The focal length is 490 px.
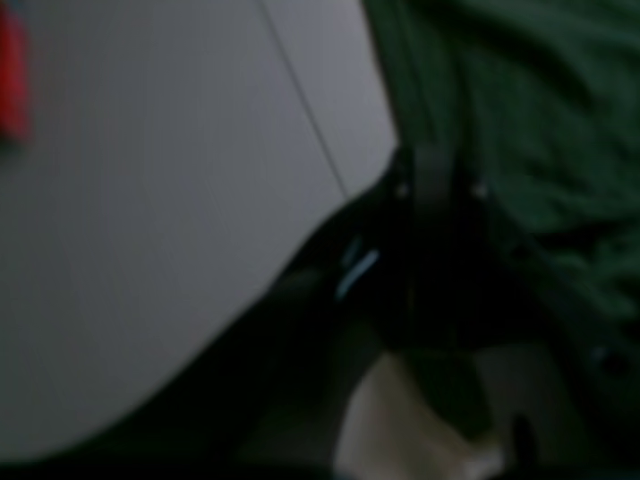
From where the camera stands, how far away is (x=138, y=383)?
0.244 m

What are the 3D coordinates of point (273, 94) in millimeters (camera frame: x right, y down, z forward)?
(-24, -79, 271)

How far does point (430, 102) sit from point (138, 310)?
0.575 feet

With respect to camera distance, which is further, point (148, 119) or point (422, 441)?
point (148, 119)

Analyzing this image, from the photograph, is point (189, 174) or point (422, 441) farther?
point (189, 174)

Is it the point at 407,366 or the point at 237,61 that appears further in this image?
the point at 237,61

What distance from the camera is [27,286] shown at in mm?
270

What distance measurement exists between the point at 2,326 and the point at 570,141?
288 mm

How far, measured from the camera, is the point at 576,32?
0.776 feet

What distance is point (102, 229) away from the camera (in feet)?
0.886

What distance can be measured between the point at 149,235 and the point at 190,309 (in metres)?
0.045

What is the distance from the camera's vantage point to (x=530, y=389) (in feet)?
0.225

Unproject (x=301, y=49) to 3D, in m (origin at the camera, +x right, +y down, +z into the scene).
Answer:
(-0.009, -0.106, 0.275)

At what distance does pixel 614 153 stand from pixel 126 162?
0.821 feet

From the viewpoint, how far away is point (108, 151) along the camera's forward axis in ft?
0.927

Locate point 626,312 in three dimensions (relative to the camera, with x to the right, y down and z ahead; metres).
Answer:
(0.137, 0.034, 0.197)

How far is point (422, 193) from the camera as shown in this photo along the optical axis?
0.099 meters

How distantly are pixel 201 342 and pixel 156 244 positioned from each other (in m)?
0.055

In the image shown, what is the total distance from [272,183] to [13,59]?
0.524 feet

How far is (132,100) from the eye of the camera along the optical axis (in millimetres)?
289

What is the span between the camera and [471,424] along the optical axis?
8.11 inches
